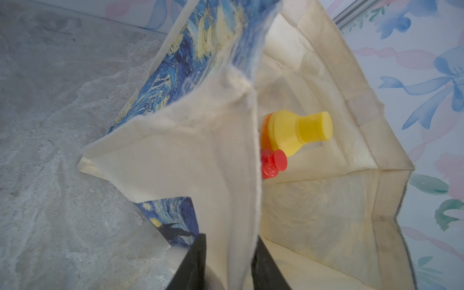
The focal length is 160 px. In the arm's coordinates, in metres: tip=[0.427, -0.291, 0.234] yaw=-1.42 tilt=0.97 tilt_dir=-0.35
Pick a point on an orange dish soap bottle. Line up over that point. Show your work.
Orange dish soap bottle: at (298, 130)
Where the gripper would land: (151, 221)
Gap right in the image ≈ 0.084 m
Gap up in the image ≈ 0.086 m
Image right, in the arm's axes = (cos(yaw), sin(yaw)) = (cos(-1.42), sin(-1.42)) = (0.150, -0.989)
Image up, in the arm's axes = (-sin(yaw), cos(yaw)) = (0.989, 0.150)
Move = gap right * image right + gap up * image up = 0.084 * (0.150, -0.989) + 0.086 * (0.989, 0.150) = (0.098, -0.070) m
Target = tip + move = (0.427, -0.291) + (0.098, -0.070) = (0.525, -0.361) m
Length of the move = sqrt(0.098^2 + (-0.070)^2) = 0.120 m
Lined up before moving (within 0.02 m)? 0.120 >= 0.02, so no
